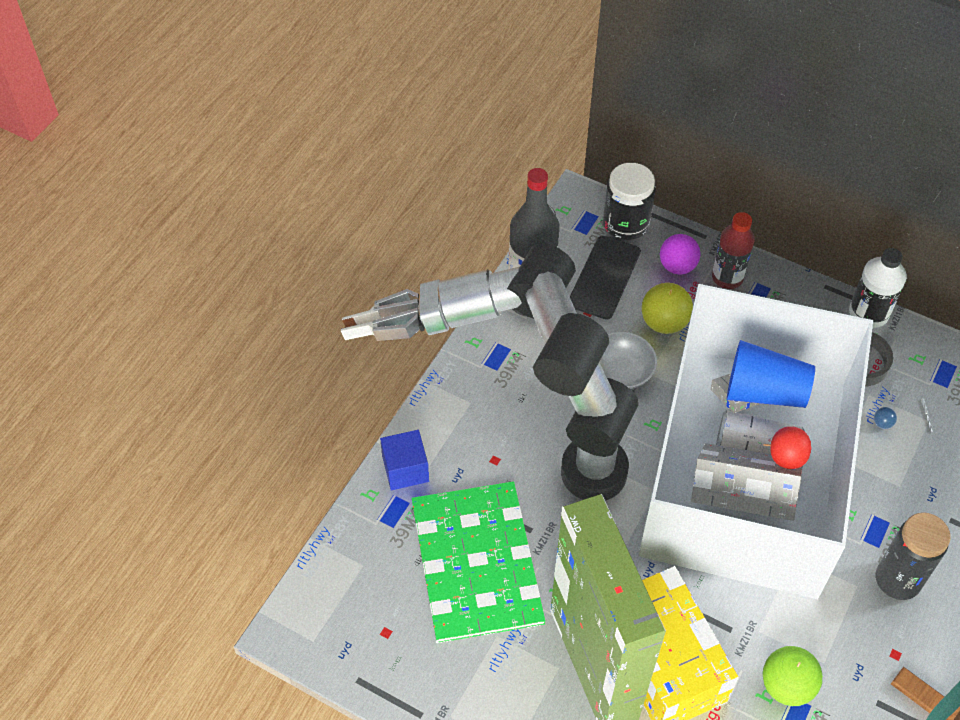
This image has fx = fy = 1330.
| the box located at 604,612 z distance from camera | 157 centimetres |
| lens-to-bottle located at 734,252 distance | 213 centimetres |
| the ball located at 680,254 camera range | 217 centimetres |
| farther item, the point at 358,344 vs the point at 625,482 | the point at 358,344 |
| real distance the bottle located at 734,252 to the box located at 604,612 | 77 centimetres |
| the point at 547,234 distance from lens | 202 centimetres |
